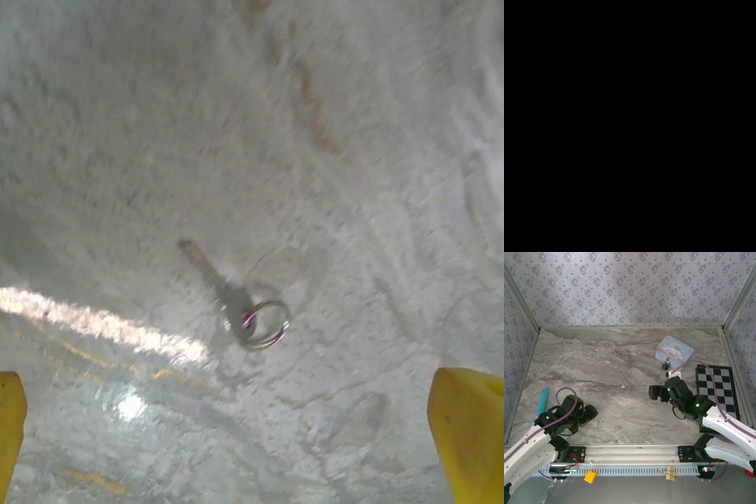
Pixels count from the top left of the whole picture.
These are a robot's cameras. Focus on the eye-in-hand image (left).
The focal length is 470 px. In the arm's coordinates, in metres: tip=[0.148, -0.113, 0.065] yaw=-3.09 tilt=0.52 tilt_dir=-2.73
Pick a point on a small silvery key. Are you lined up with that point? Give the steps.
Small silvery key: at (224, 293)
Going straight down, the gripper lands at: (137, 292)
Gap right in the image: about 0.031 m
Gap up in the image: about -0.007 m
Image right, in the arm's axes = (cos(yaw), sin(yaw)) = (cos(-3.09), sin(-3.09)) = (-0.999, -0.052)
Image up, in the arm's axes = (-sin(yaw), cos(yaw)) = (0.052, -0.999)
Move = gap right * image right + gap up * image up = 0.031 * (-0.999, -0.052) + (-0.007) * (0.052, -0.999) = (-0.031, 0.005) m
New position = tip + move = (0.148, -0.113) + (-0.031, 0.005) = (0.117, -0.108) m
Distance to move = sqrt((-0.031)^2 + 0.005^2) = 0.031 m
Lined up (within 0.02 m)? 0.031 >= 0.02, so no
